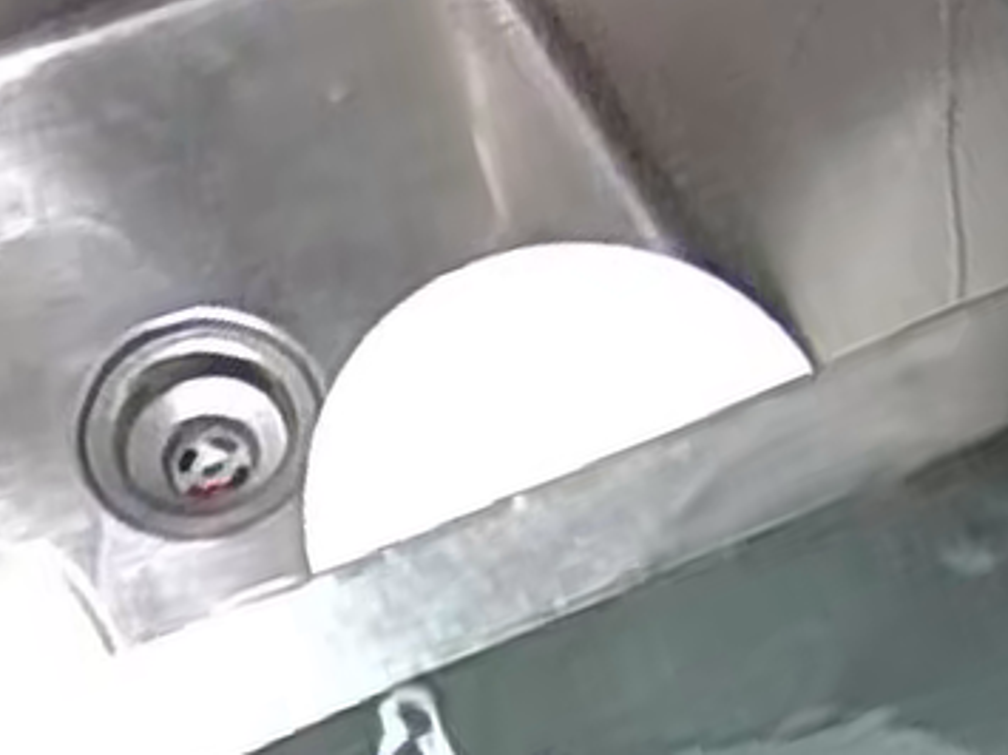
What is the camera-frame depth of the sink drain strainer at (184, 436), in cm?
96.7
